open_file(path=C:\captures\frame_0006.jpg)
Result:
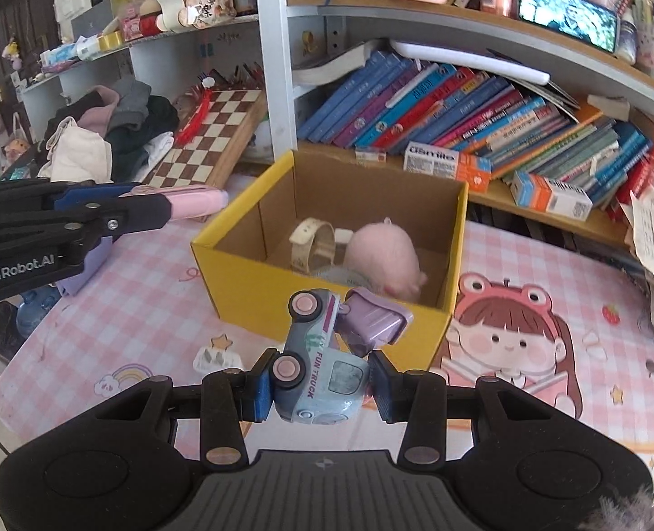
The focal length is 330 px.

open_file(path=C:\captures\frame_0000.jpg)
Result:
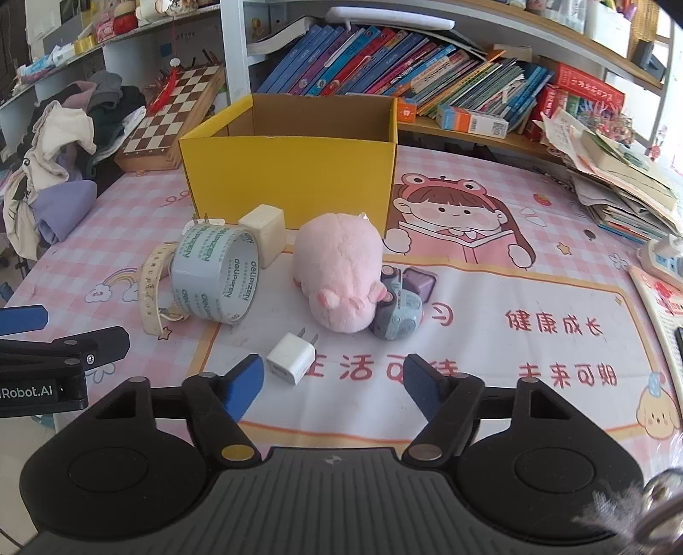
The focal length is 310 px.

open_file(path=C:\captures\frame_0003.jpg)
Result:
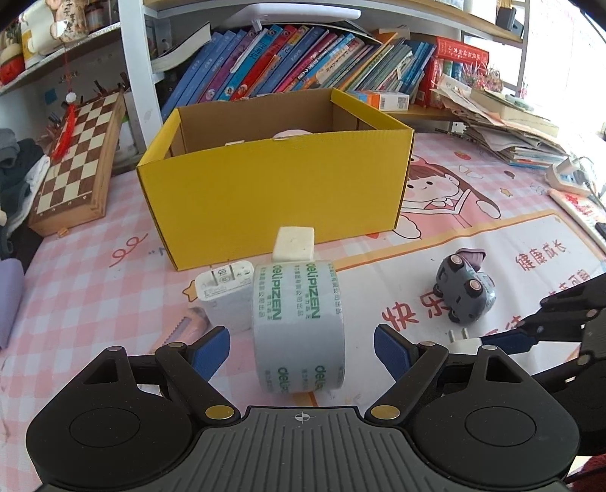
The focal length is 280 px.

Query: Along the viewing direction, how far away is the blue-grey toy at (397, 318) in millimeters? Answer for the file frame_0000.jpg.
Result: 244
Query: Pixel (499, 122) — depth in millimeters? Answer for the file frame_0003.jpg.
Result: 400
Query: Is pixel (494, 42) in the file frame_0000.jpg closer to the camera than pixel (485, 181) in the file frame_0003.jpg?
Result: no
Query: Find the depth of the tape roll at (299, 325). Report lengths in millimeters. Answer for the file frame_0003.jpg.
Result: 134
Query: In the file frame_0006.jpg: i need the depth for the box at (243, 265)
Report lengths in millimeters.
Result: 288
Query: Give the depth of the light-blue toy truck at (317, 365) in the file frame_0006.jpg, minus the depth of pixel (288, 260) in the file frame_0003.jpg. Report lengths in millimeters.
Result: -87
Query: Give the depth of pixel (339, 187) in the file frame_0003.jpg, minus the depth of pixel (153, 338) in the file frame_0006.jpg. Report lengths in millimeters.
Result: -116
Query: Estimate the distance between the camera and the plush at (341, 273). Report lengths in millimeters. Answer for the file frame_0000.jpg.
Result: 233
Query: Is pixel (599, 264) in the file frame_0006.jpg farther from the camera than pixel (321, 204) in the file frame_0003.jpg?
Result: yes
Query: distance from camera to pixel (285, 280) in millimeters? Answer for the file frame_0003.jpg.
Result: 149
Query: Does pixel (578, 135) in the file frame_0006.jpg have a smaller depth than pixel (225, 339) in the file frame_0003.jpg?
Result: no
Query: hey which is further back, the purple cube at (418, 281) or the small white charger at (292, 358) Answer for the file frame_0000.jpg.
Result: purple cube
